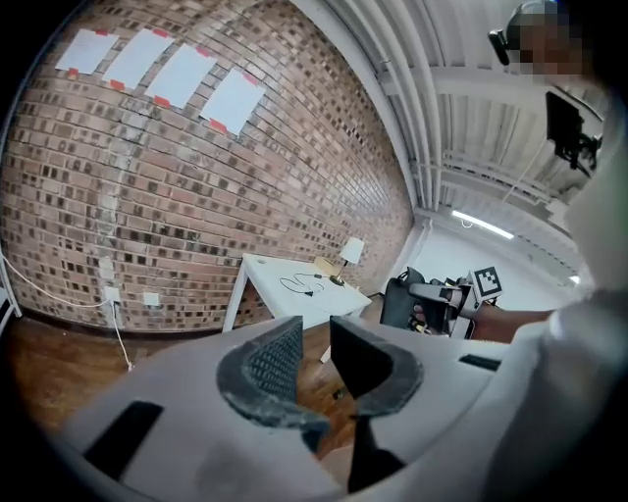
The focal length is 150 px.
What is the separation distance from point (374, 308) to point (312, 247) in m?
2.85

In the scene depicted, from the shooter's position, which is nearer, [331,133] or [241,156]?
[241,156]

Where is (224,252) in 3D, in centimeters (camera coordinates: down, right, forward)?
(3.6, -53.4, 79.1)

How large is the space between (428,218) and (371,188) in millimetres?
2616

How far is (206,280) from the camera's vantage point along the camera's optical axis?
773 millimetres

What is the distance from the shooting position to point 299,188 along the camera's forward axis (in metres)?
0.96

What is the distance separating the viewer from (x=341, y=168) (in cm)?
112.7

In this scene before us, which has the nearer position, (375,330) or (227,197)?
(375,330)

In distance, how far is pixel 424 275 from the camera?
10.982ft

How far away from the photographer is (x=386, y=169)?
160.0cm

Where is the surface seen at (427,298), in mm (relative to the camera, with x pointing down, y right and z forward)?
(106, 226, 249)

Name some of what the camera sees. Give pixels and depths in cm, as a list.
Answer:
- table (279, 271): 87.9 cm

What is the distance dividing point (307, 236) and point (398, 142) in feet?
5.84

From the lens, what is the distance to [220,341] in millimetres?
68

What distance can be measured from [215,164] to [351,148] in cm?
104.1

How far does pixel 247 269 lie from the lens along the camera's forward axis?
2.620ft

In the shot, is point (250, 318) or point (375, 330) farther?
point (250, 318)

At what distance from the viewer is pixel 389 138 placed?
1.40 meters
